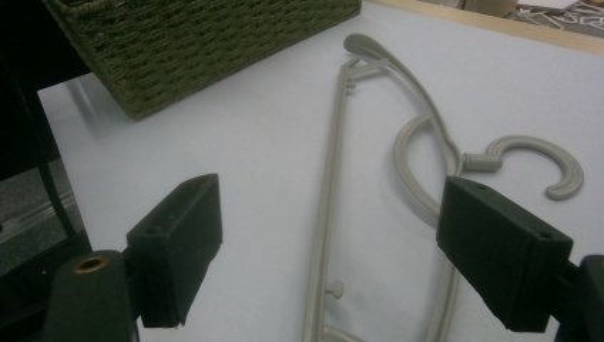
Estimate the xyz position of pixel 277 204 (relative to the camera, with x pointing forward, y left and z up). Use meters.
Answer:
(0.244, 0.019, -0.026)

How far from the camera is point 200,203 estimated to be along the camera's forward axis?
3.32 inches

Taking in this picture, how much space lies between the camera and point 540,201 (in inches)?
8.53

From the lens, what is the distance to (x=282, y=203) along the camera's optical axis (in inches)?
9.63

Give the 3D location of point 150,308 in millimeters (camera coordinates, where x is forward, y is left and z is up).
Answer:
(70, 34, -31)

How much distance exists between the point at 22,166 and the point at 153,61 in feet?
4.200

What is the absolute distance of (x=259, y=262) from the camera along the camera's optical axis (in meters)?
0.211

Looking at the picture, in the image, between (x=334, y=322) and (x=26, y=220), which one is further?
(x=26, y=220)

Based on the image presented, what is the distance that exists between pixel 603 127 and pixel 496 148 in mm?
96

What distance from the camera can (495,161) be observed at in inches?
9.28

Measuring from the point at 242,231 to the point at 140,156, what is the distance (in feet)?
0.494

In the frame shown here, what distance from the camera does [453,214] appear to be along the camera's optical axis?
0.279 feet

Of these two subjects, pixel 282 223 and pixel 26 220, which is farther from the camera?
pixel 26 220

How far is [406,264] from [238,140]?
7.50 inches

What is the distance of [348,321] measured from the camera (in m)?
0.179

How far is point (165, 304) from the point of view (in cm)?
7.0

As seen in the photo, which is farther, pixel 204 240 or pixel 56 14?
pixel 56 14

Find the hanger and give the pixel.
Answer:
[328,185]
